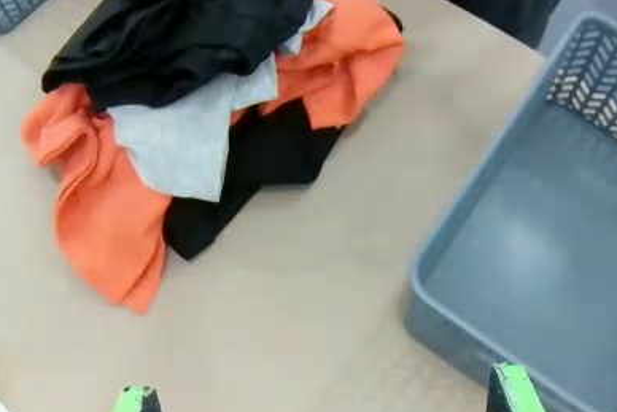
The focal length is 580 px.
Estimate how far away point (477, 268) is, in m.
0.48
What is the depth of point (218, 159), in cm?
43.2
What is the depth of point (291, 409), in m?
0.44
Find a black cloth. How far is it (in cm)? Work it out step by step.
Position in the image: (275, 148)
Edge pixels: (189, 258), (305, 113)
Apparent size = √((305 − 189)² + (258 − 113)²) = 186 px
Actual size ≈ 15.9 cm
Depth = focal length × actual size / apparent size = 580 × 15.9 / 186 = 49.6 cm
